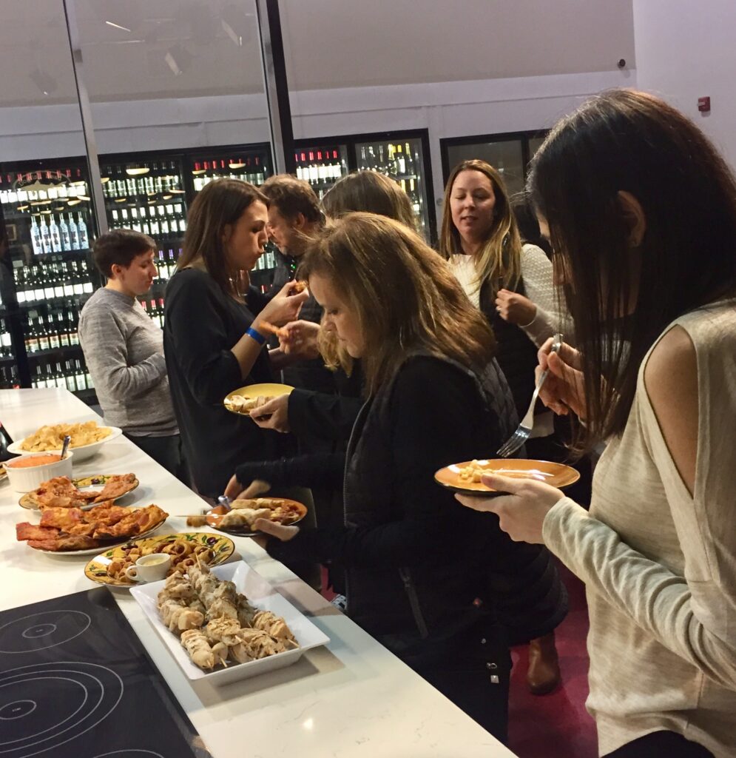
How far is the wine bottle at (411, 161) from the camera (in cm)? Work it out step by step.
Opposite edges: (410, 142), (410, 176)
True span ~ 25.7 cm
Apparent span = 176 - 142 = 34 px
Focal length ~ 820 px
Depth = focal length * true span / apparent span = 820 * 25.7 / 34 = 619.8 cm
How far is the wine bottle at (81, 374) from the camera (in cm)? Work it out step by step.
Opposite edges: (80, 358), (81, 390)
True span ~ 22.7 cm
Apparent span = sqrt((81 - 80)**2 + (390 - 358)**2) = 32 px
Depth = focal length * true span / apparent span = 820 * 22.7 / 32 = 581.7 cm
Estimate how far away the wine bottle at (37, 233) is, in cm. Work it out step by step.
Opposite edges: (33, 216), (39, 254)
True span ~ 24.6 cm
Apparent span = sqrt((39 - 33)**2 + (254 - 216)**2) = 38 px
Depth = focal length * true span / apparent span = 820 * 24.6 / 38 = 530.8 cm
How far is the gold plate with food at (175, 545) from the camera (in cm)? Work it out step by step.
Opposite edges: (86, 577), (232, 539)
True span ~ 30.3 cm
Apparent span = sqrt((232 - 86)**2 + (577 - 539)**2) = 151 px
Depth = focal length * true span / apparent span = 820 * 30.3 / 151 = 164.5 cm
